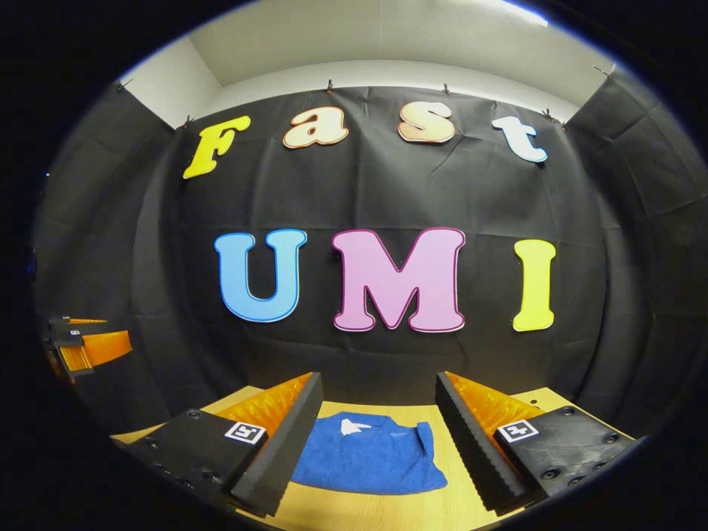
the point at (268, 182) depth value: 28 inches
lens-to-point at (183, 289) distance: 30 inches
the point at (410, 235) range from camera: 24 inches
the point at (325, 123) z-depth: 29 inches
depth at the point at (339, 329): 26 inches
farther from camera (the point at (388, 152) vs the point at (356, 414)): The point at (388, 152)
